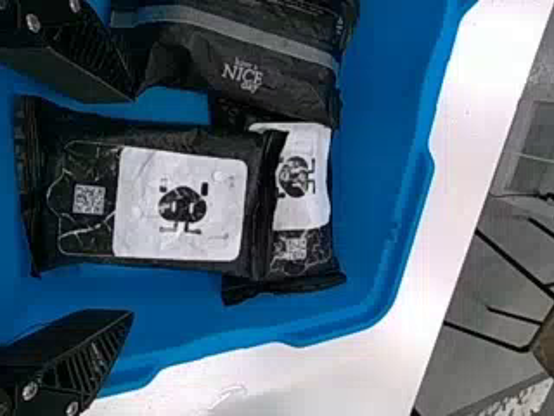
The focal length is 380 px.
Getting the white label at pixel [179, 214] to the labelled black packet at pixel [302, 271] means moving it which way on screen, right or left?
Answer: right
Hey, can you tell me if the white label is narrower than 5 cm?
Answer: no
